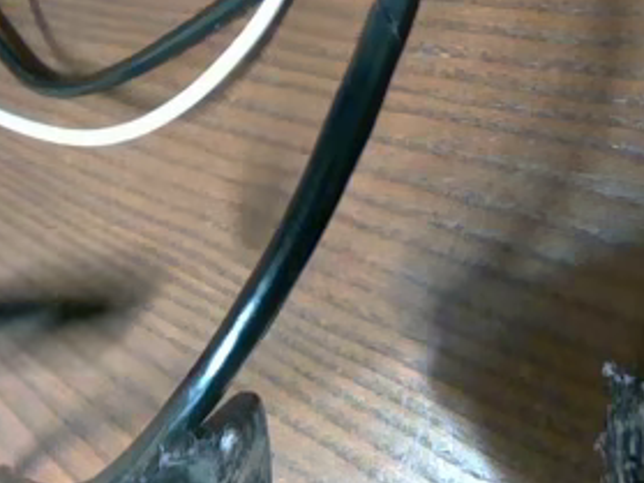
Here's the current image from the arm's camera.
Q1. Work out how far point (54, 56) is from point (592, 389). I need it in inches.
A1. 6.0 in

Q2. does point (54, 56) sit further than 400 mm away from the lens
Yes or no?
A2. no

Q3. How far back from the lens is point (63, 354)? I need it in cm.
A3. 18.5 cm

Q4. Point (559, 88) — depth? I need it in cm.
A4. 10.1 cm

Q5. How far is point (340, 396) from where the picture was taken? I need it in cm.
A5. 12.8 cm

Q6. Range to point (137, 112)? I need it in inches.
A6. 6.6 in

